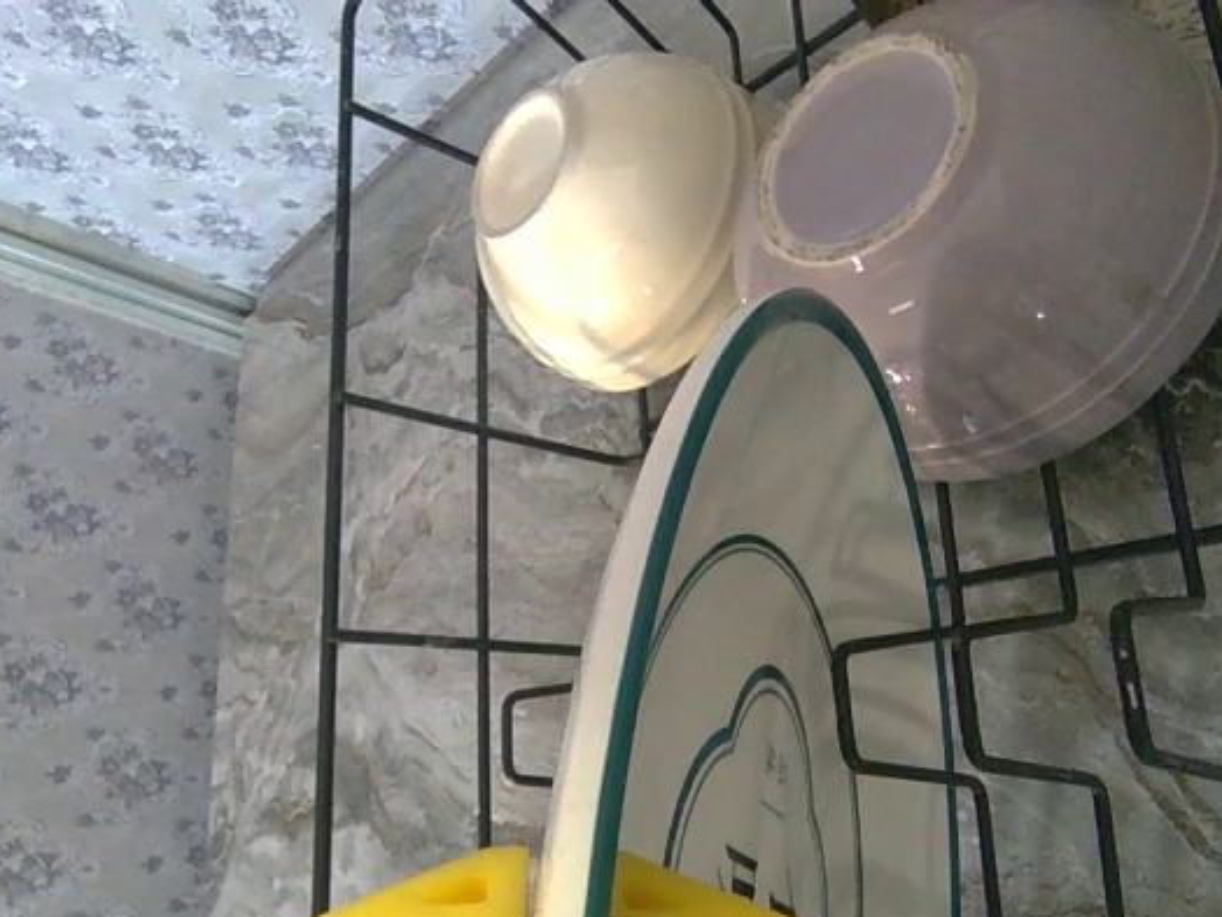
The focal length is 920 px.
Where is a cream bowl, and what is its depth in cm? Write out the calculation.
Pixel: (616, 211)
Edges: (586, 382), (628, 51)
Size in pixels = sqrt((628 - 586)**2 + (382 - 51)**2) = 334 px
Real size ~ 10.4 cm
Depth = focal length * real size / size in pixels = 920 * 10.4 / 334 = 28.6 cm
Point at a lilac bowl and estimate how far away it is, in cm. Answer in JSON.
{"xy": [1001, 222], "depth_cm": 17.6}
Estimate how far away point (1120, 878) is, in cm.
21.4
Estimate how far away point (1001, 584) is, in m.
0.246
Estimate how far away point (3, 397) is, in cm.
61.5
